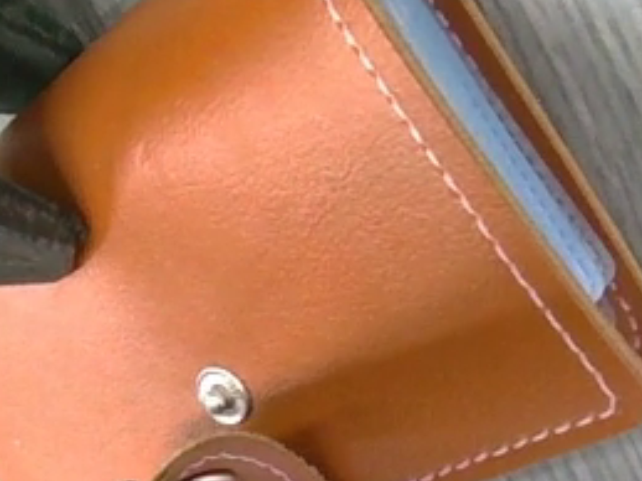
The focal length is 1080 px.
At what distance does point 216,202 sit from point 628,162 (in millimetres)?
49

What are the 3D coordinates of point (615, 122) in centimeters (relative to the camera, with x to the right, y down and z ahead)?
(3.4, -1.3, 13.5)

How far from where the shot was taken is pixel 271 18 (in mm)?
119

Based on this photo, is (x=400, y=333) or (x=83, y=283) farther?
(x=83, y=283)

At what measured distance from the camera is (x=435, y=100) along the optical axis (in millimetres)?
115

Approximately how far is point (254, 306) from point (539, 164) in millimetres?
37

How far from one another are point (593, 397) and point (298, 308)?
1.39 inches

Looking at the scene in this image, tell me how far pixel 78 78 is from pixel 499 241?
2.31 inches

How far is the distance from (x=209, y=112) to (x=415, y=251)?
0.095 ft

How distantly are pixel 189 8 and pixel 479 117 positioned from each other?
35 mm

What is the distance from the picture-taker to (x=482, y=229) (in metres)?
0.12

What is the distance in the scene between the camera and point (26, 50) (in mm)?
145

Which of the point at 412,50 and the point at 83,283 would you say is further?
the point at 83,283

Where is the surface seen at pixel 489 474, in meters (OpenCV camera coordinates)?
(0.020, 0.028, 0.131)

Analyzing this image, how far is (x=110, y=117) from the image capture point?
136 mm

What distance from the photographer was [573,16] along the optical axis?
0.13m

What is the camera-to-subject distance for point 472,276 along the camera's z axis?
0.393ft

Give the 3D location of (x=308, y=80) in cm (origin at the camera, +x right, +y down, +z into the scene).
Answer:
(-0.2, -1.7, 12.0)

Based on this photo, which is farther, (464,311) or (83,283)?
(83,283)

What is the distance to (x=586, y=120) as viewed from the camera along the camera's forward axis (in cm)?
13.6

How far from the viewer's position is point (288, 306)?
0.434 ft
